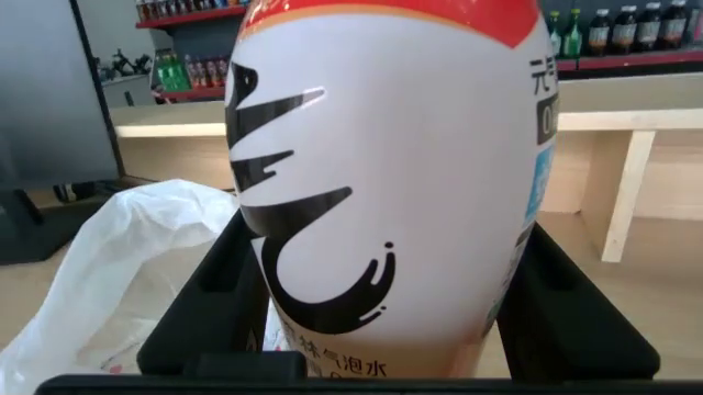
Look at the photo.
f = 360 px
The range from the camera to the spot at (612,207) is 15.4 inches.
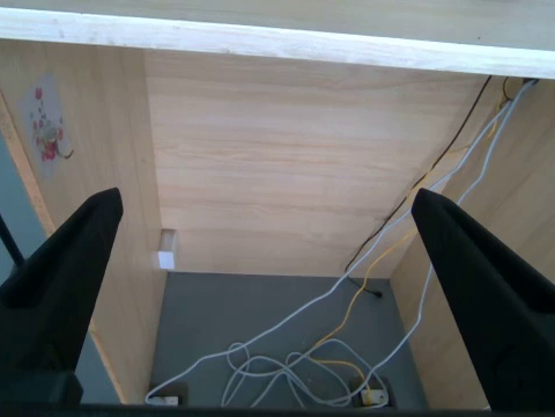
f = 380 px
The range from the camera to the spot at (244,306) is 44.0 inches.
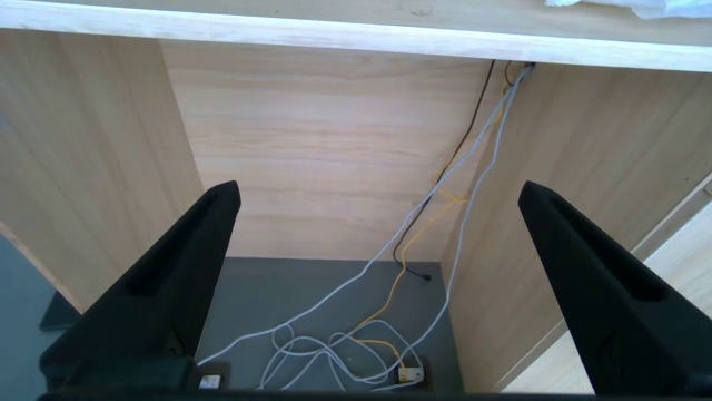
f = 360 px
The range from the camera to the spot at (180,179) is 33.4 inches.
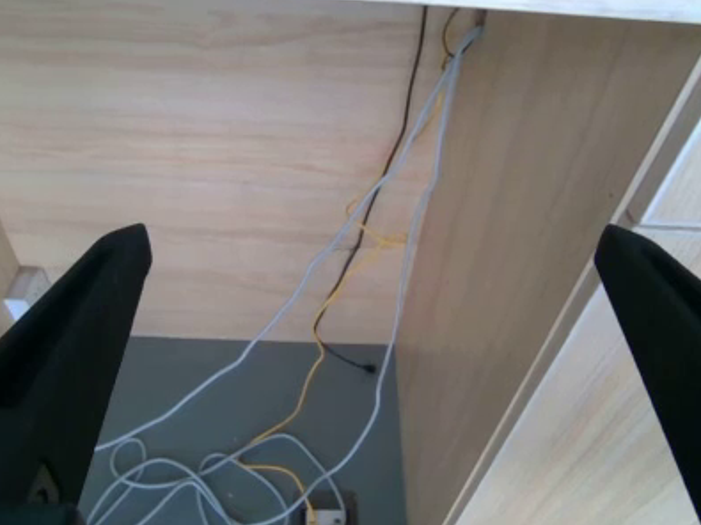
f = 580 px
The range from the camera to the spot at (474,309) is 27.1 inches.
